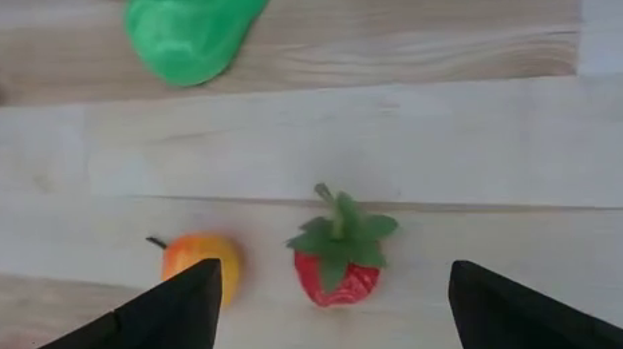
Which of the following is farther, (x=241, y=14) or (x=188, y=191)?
(x=188, y=191)

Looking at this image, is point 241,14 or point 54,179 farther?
point 54,179

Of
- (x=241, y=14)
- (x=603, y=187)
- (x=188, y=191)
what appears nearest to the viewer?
(x=603, y=187)

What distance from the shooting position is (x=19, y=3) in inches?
8.23

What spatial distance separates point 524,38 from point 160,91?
0.144 meters

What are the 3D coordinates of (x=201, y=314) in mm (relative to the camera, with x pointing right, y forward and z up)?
(-23, 87, -29)

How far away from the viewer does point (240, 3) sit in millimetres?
168

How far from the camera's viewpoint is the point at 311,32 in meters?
0.172

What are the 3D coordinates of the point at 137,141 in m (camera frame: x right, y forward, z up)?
(-0.079, 0.195, 0.015)

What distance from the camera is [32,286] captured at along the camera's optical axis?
0.217 metres

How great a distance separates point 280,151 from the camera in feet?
0.582

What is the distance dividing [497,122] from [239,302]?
0.126 meters

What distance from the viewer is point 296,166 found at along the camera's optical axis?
17.6cm

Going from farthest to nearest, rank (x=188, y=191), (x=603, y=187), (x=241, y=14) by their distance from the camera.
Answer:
1. (x=188, y=191)
2. (x=241, y=14)
3. (x=603, y=187)

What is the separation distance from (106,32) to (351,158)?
0.126 metres

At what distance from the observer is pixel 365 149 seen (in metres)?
0.168

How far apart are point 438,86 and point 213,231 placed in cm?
10.8

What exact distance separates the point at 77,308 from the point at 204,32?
0.494 feet

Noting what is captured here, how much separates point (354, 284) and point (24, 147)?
17.8cm

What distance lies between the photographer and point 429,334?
0.541 ft

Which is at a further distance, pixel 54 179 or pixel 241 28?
pixel 54 179

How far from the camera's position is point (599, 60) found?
0.146 metres

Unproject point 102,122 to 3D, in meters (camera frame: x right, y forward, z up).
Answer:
(-0.097, 0.200, 0.024)
